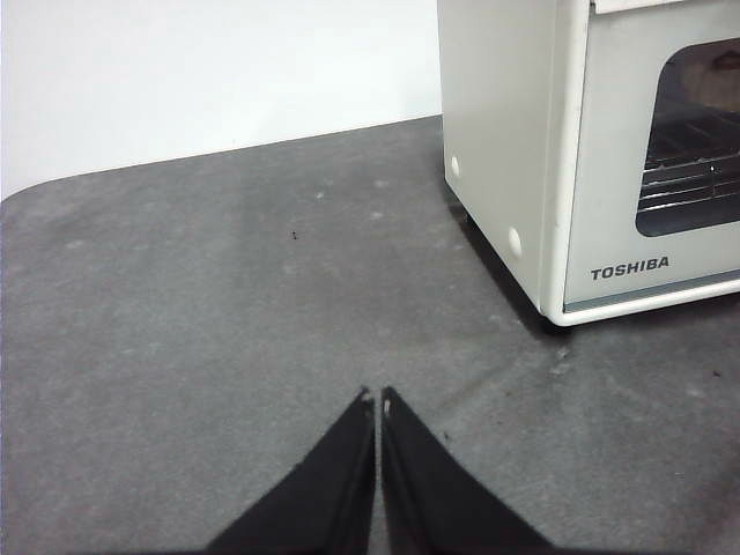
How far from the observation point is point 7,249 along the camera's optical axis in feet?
1.692

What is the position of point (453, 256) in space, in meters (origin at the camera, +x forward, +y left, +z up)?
(0.404, -0.058, 0.017)

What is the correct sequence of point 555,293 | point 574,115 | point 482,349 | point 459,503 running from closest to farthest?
point 459,503
point 574,115
point 555,293
point 482,349

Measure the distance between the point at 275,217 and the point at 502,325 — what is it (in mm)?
262

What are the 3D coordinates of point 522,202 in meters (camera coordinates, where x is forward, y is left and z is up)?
(0.279, -0.076, 0.040)

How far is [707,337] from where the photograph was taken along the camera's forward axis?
0.973ft

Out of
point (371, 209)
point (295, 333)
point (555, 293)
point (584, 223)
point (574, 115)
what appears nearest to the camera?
point (574, 115)

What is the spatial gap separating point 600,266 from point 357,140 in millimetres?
458

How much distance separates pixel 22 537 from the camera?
0.784 ft

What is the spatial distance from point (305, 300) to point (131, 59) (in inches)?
17.29

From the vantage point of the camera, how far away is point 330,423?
0.275 meters

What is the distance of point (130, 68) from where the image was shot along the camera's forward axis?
24.72 inches

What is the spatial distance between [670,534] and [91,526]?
0.247m

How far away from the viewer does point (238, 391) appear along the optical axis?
304 mm

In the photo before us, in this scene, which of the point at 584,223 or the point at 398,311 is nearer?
the point at 584,223

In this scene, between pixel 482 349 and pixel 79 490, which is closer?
pixel 79 490

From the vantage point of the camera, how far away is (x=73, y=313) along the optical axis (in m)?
0.398

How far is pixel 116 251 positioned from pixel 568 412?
1.339ft

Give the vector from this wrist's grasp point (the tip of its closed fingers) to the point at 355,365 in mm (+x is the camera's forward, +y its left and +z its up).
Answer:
(179, 14, -25)

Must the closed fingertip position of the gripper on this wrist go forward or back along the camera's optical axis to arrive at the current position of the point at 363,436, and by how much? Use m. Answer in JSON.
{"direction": "back", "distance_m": 0.039}

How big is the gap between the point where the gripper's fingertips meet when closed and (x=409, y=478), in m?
0.053

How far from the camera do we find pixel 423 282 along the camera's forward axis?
37.8cm

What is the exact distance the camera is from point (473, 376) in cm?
29.2

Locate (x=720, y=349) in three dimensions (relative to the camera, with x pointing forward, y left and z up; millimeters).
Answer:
(287, -186, -39)

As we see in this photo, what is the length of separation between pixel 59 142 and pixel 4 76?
0.090m

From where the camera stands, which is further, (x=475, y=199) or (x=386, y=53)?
(x=386, y=53)

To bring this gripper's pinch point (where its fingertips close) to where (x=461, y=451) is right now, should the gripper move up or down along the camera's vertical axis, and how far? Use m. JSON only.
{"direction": "down", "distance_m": 0.056}
